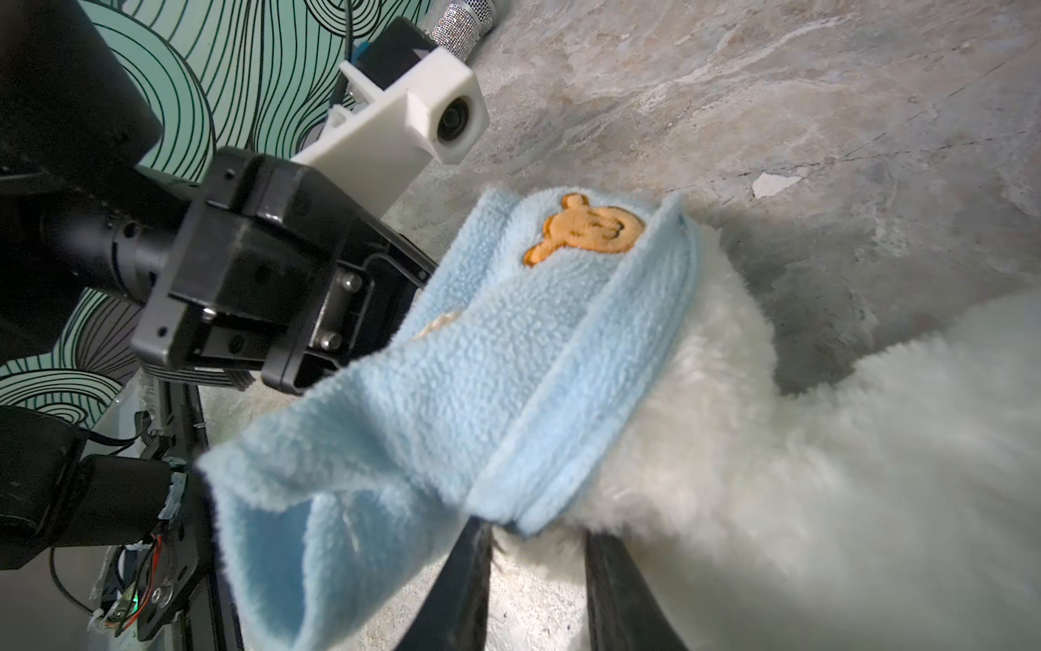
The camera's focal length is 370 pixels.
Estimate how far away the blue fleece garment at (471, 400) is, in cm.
7.5
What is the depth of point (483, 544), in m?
0.08
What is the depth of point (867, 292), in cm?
15.4
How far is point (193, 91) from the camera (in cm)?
45.3
